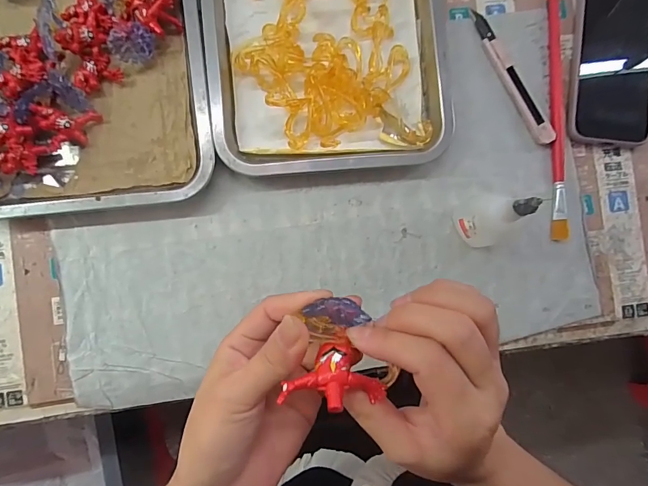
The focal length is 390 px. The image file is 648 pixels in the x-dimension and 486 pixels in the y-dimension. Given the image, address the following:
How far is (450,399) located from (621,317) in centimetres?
31.8

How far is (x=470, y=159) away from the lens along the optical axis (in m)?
0.384

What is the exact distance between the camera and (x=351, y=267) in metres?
0.359

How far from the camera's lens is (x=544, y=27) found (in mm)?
399

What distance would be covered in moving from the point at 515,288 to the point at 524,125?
0.511 ft

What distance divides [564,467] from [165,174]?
4.434 ft

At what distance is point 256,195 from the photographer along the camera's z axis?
1.172 feet

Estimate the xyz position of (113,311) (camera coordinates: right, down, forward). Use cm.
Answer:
(-18.3, 6.0, 33.1)

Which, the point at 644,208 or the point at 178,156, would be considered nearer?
the point at 178,156

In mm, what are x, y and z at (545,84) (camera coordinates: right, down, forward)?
(213, -151, 396)

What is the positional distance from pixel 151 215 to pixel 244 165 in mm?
92

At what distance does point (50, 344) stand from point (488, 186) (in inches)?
16.44

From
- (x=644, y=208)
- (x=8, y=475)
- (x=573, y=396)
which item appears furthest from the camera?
(x=573, y=396)

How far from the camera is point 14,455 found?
489mm

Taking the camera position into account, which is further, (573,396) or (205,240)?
(573,396)

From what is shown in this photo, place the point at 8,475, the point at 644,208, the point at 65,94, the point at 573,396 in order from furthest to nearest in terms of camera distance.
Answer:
the point at 573,396 → the point at 8,475 → the point at 644,208 → the point at 65,94

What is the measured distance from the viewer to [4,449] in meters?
0.485

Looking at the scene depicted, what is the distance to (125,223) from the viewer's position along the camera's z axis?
34.1 cm

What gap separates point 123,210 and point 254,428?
234mm

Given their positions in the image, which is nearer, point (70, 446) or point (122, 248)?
point (122, 248)

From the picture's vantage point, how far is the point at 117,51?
1.100 feet

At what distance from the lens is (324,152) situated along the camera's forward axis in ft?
1.177

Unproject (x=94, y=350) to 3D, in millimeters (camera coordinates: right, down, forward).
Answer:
(-197, 93, 326)
